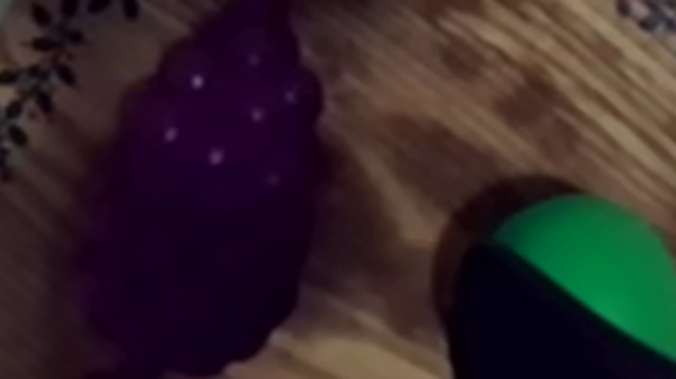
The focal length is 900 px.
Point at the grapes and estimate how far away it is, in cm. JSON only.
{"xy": [203, 189], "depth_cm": 23.6}
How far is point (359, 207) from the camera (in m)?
0.27
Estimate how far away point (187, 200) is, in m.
0.24
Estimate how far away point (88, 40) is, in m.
0.28
